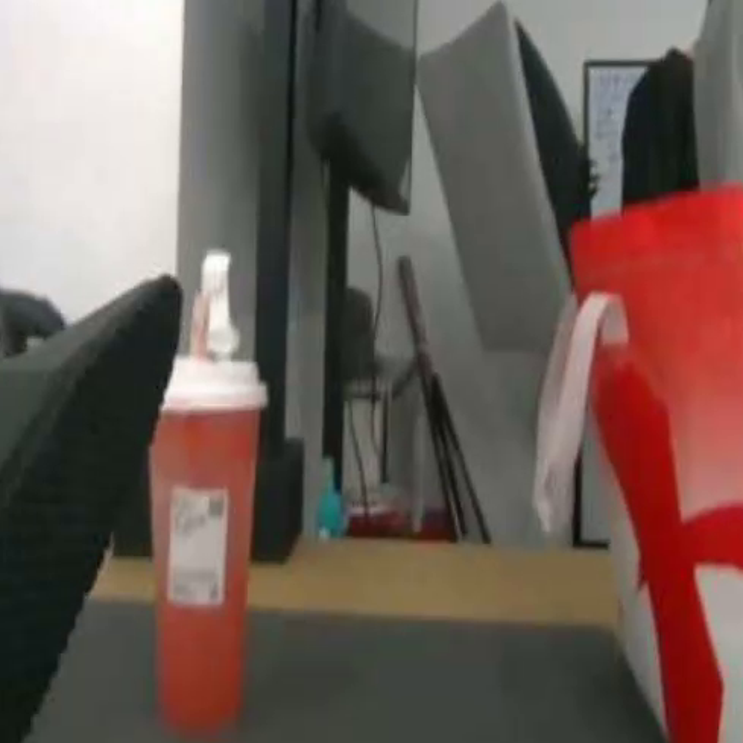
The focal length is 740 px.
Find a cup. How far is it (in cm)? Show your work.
Position in the image: (205, 442)
Endpoints: (154, 541), (250, 549)
Apparent size = √((250 − 154)² + (549 − 541)²) = 96 px
Actual size ≈ 6.4 cm
Distance = focal length × actual size ÷ apparent size = 740 × 6.4 ÷ 96 = 49.3 cm
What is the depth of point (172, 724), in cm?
51.2
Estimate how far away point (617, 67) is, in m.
2.770
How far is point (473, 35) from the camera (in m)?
1.847
